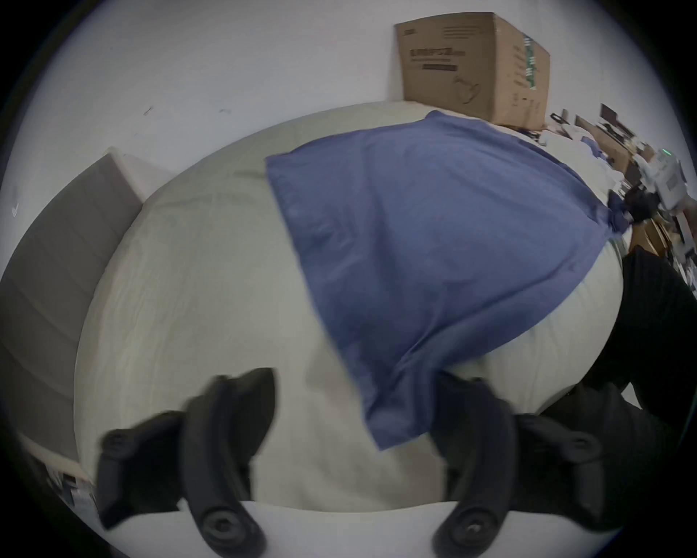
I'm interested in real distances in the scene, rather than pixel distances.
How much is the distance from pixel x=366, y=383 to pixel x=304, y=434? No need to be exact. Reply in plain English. Pixel x=366, y=383 and pixel x=304, y=434 sit about 6 centimetres from each other.
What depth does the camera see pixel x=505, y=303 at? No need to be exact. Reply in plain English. From where the picture was taken, pixel x=505, y=303 is about 14 centimetres away.
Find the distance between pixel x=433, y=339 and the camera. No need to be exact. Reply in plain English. Pixel x=433, y=339 is at a depth of 13 centimetres.
